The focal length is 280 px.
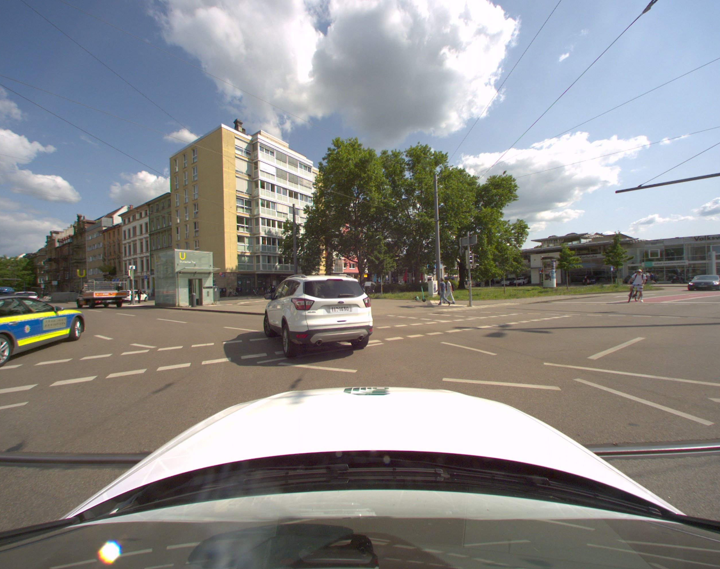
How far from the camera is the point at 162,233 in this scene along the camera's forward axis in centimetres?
4748

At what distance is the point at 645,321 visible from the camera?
8663 mm

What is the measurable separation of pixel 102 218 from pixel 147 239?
2809 cm

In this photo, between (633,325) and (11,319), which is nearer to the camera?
(11,319)

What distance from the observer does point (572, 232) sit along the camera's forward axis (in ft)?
196

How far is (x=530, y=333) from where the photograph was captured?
24.3ft

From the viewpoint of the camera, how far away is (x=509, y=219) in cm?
3972

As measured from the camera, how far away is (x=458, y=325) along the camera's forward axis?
9.02 metres

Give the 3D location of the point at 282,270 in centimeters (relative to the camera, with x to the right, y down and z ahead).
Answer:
(-1203, -212, 4304)

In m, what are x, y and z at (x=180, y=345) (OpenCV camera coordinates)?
(-4.51, 1.52, 7.01)

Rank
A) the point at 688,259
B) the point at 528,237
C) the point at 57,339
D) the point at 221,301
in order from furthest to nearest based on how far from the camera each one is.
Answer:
the point at 688,259 → the point at 528,237 → the point at 221,301 → the point at 57,339

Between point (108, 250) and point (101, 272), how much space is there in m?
5.09

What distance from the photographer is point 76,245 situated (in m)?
78.2

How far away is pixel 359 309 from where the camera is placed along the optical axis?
5.35 metres

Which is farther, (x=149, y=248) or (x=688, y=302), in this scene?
(x=149, y=248)

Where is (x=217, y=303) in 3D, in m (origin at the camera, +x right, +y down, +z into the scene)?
(-11.81, 1.52, 23.11)

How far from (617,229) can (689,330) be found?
35342 mm

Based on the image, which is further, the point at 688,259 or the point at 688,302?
the point at 688,259

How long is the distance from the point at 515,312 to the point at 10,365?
1584 centimetres

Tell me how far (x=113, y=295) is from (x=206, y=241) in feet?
63.4

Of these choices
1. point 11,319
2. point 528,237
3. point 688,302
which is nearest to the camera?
point 11,319

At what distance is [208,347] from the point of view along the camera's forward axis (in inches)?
267

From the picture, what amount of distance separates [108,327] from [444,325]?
1272 centimetres
